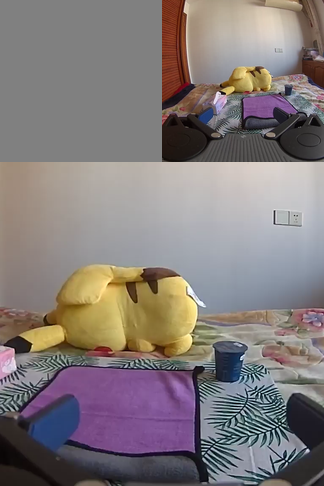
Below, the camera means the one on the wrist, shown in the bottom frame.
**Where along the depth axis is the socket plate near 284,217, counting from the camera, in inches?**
About 65.8in

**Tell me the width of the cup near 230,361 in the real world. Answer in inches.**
About 2.1in

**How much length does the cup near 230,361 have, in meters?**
About 0.080m

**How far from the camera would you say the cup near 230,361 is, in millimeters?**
About 588mm

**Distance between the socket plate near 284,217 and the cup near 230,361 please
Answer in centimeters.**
About 136.7cm

